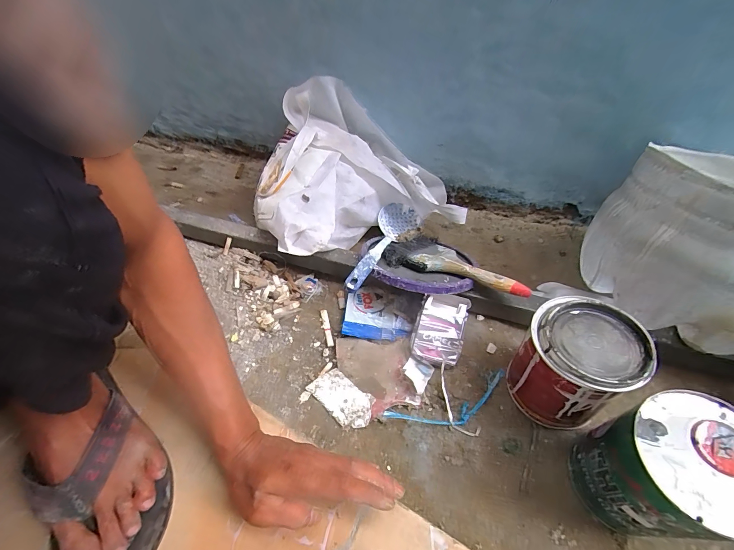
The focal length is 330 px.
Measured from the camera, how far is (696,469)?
0.814 feet

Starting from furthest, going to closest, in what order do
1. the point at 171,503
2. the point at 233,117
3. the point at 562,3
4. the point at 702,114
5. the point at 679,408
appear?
the point at 233,117 → the point at 702,114 → the point at 562,3 → the point at 171,503 → the point at 679,408

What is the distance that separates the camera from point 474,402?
415mm

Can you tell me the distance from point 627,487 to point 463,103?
1.757 ft

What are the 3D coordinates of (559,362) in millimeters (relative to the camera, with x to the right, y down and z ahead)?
(186, 84, 320)

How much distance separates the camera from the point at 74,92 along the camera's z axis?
692mm

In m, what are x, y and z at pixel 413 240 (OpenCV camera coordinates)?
(0.078, -0.059, 0.560)

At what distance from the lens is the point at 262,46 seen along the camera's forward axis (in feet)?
1.890

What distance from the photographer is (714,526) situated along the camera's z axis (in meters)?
0.227

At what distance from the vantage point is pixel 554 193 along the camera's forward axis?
57.3 centimetres

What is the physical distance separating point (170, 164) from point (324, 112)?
0.372 meters

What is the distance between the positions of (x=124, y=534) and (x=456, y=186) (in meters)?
0.660

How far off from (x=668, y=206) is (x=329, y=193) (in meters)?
0.422

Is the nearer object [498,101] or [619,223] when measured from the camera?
[619,223]

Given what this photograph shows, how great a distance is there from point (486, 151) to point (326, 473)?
1.785 feet

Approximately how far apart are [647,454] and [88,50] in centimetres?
103.9

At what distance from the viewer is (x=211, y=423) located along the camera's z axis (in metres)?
0.332

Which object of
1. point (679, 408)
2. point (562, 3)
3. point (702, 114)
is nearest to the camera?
point (679, 408)

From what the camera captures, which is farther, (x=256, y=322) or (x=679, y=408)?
(x=256, y=322)

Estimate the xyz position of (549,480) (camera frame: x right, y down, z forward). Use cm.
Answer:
(20.2, 22.7, 36.6)

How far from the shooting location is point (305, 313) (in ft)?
1.646

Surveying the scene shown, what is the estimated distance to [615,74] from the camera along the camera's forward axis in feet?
1.503

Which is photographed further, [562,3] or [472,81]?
[472,81]
